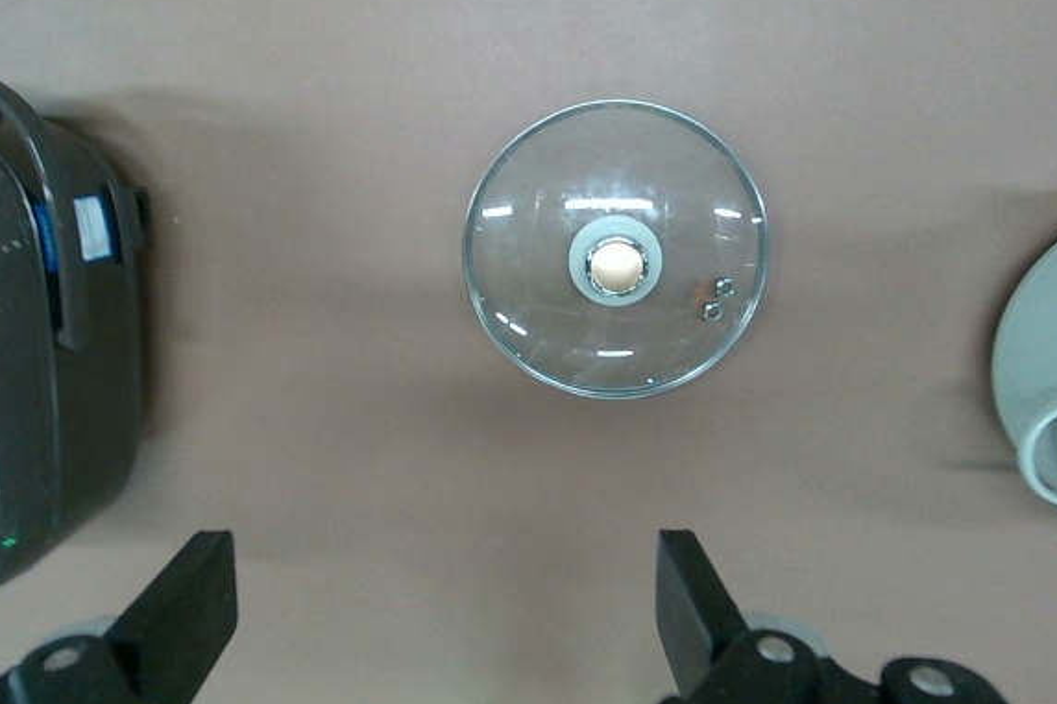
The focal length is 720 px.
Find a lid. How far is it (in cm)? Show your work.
Position in the image: (616, 250)
Opposite edges: (510, 356), (724, 142)
Apparent span = √((724 − 510)² + (356 − 142)²) = 303 px
Actual span ≈ 23.8 cm
Distance = focal length × actual span ÷ apparent span = 720 × 23.8 ÷ 303 = 56.6 cm
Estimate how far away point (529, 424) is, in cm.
60.5
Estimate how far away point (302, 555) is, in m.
0.658
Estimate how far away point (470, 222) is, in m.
0.575
